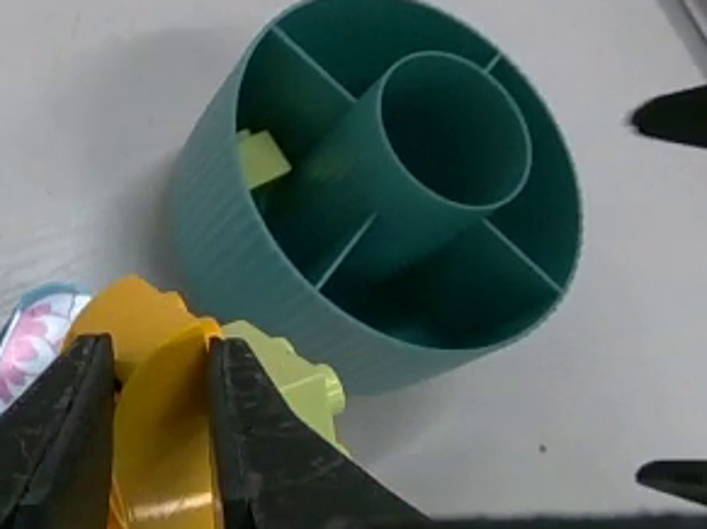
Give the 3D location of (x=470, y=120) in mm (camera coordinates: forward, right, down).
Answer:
(370, 43, -55)

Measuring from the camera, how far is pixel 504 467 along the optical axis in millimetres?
445

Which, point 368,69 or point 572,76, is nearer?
point 368,69

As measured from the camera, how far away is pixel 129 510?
0.485 ft

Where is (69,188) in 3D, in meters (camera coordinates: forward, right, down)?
(0.386, -0.119, -0.032)

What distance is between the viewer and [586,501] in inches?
18.17

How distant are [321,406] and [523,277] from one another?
22.1 cm

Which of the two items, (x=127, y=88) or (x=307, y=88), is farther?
(x=127, y=88)

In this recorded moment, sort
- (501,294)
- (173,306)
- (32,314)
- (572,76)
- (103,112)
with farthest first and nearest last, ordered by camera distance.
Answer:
(572,76)
(103,112)
(501,294)
(32,314)
(173,306)

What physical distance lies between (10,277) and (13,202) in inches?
1.30

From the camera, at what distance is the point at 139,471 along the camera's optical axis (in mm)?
146

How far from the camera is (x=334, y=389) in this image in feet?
0.538

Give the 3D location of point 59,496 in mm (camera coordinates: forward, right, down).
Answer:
(84, -27, 21)

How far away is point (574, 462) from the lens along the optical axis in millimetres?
466

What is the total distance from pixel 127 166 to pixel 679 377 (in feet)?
0.996

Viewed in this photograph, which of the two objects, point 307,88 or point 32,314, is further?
point 307,88

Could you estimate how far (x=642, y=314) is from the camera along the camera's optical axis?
1.717ft

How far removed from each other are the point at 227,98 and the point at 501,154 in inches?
4.09

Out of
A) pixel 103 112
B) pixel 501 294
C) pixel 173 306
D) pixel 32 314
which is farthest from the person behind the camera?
pixel 103 112

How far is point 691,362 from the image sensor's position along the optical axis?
0.528m

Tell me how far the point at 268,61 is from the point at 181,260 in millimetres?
95

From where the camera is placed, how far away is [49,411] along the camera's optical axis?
10.5 cm

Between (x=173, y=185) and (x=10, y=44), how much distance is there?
100 millimetres
